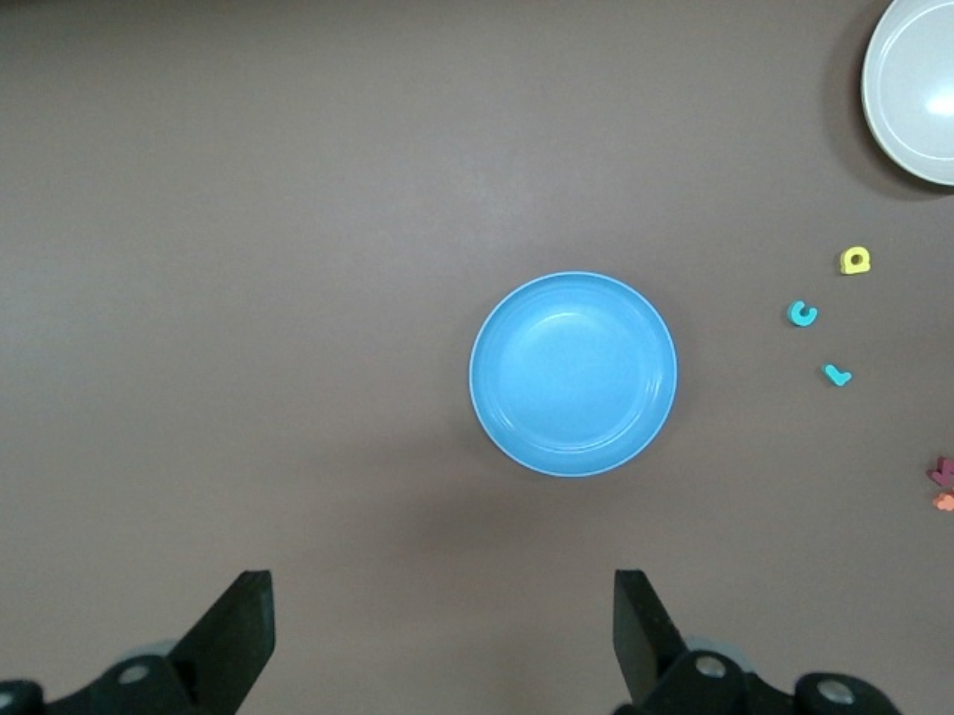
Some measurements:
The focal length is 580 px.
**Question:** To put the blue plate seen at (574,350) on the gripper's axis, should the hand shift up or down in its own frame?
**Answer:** up

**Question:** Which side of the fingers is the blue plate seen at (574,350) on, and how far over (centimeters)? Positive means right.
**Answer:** 10

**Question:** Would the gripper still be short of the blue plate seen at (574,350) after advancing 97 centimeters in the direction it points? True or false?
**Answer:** false

